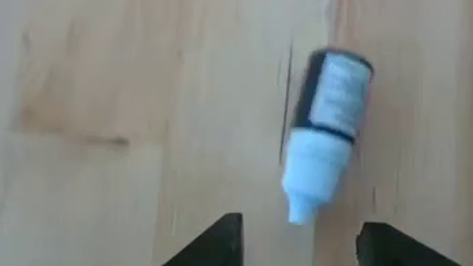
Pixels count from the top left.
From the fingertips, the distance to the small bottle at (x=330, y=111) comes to 0.03 meters.
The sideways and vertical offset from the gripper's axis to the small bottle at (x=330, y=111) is 0.01 meters right and 0.03 meters up.
